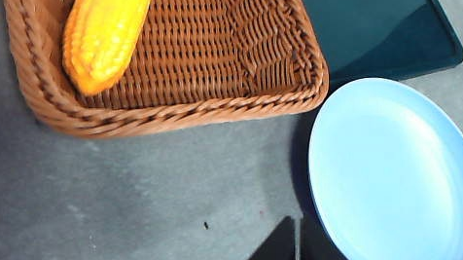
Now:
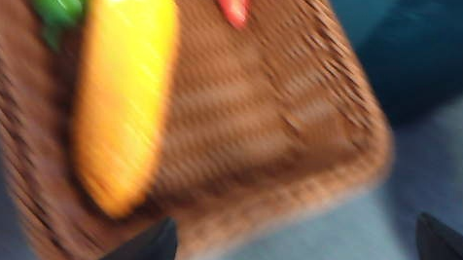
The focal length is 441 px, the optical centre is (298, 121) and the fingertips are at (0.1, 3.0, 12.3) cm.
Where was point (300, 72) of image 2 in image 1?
[259, 25]
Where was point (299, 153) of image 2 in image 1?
[252, 92]
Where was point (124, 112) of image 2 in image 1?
[109, 13]
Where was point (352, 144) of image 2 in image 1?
[298, 83]
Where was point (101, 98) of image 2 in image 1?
[92, 2]
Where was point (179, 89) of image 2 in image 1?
[158, 26]
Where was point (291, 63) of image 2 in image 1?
[253, 19]
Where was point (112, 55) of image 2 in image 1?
out of view
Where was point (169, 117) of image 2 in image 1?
[146, 46]
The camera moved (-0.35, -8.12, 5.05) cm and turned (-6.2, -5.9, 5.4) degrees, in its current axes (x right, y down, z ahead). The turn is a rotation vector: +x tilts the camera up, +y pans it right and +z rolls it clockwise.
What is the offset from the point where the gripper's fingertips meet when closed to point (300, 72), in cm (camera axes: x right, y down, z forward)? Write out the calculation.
In image 1: (259, 25)
Lens distortion: small
Without the rotation = (259, 25) rotated by (6.2, 5.9, -5.4) degrees = (293, -24)
Shift in y = -24 - 72 = -96 px
Pixels from centre = -24 - 121 = -145 px
Depth = (focal length * move down - pixels from centre * move ahead) / shift = (441 * (-8.12) - (-145) * 5.05) / (-96) = (-3580.92 - (-732.25)) / (-96) = -2848.67 / (-96) = 29.7 cm
Right of the camera = (x - centre x) * depth / focal length = (300 - 298) * 29.7 / 441 = 0.1 cm
Down from the camera = (y - centre y) * depth / focal length = (72 - 121) * 29.7 / 441 = -3.3 cm
Offset = (right, down, depth) - fingertips = (0.1, -3.3, 29.7) - (0.1, 3.0, 12.3) = (0.0, -6.3, 17.4) cm
Between the fingers? no
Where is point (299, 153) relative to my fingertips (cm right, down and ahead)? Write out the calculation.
In image 1: (252, 92)
Lens distortion: small
Without the rotation = (252, 92) rotated by (6.2, 5.9, -5.4) degrees = (292, 46)
Shift in y = 46 - 153 = -107 px
Pixels from centre = 46 - 121 = -75 px
Depth = (focal length * move down - pixels from centre * move ahead) / shift = (441 * (-8.12) - (-75) * 5.05) / (-107) = (-3580.92 - (-378.75)) / (-107) = -3202.17 / (-107) = 29.9 cm
Right of the camera = (x - centre x) * depth / focal length = (299 - 298) * 29.9 / 441 = 0.1 cm
Down from the camera = (y - centre y) * depth / focal length = (153 - 121) * 29.9 / 441 = 2.2 cm
Offset = (right, down, depth) - fingertips = (0.1, 2.2, 29.9) - (0.1, 3.0, 12.3) = (0.0, -0.8, 17.6) cm
Between the fingers? no
